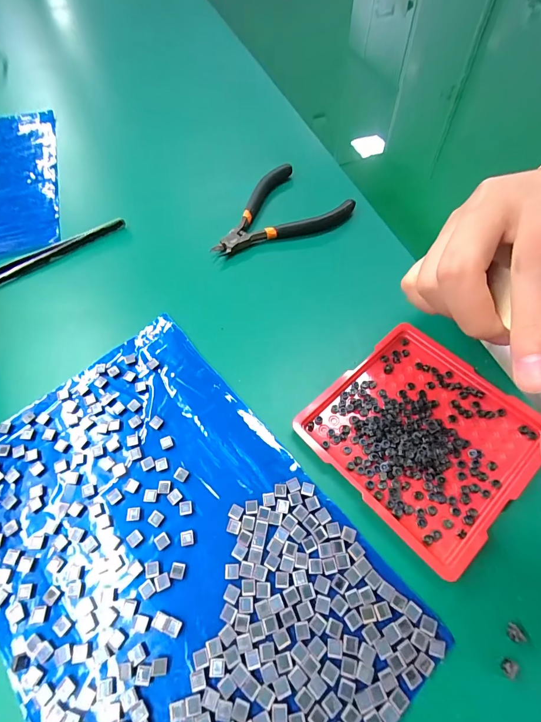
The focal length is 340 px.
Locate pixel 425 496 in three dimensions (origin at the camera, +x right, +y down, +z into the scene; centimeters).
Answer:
(7.7, 6.8, 17.0)

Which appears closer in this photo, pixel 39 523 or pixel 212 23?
pixel 39 523

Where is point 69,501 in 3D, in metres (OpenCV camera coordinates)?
(-0.103, 0.072, 0.174)

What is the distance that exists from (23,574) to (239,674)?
109 millimetres

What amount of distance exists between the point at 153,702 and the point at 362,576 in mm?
98

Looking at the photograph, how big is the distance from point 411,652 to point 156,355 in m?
0.196

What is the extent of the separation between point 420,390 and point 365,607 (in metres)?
0.113

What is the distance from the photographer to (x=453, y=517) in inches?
6.46

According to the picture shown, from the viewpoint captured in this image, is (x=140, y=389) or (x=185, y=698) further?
(x=140, y=389)

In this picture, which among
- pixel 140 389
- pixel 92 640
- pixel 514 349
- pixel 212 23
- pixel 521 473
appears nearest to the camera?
pixel 514 349

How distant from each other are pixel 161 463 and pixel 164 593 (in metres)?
0.059

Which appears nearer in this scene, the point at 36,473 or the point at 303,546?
the point at 303,546

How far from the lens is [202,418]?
0.196m

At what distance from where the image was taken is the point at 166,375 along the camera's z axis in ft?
0.696

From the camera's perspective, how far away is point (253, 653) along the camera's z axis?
0.459 ft

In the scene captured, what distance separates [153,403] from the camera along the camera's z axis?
0.663ft

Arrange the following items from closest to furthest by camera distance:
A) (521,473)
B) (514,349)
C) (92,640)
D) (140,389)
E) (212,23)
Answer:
(514,349), (92,640), (521,473), (140,389), (212,23)

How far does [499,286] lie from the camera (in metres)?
0.154

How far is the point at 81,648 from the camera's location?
0.143m

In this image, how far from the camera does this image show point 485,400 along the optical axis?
0.634 feet

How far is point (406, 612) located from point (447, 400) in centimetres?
10.8

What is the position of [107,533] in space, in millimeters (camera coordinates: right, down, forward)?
(-80, 85, 167)

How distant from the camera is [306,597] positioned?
14.9 centimetres
